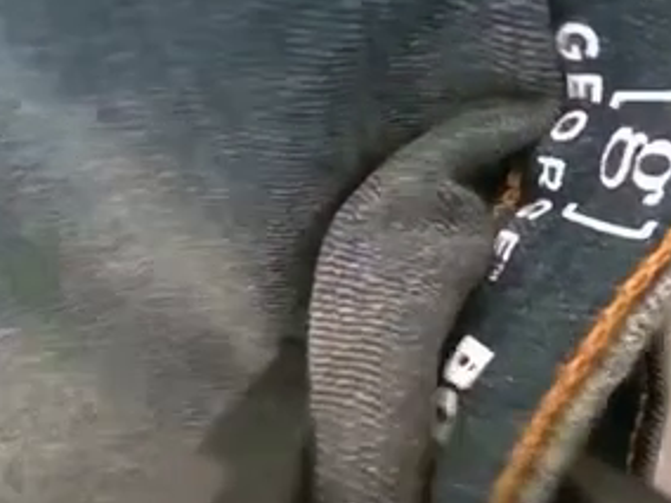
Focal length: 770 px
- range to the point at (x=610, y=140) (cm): 10
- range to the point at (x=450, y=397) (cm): 9
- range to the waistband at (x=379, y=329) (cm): 9
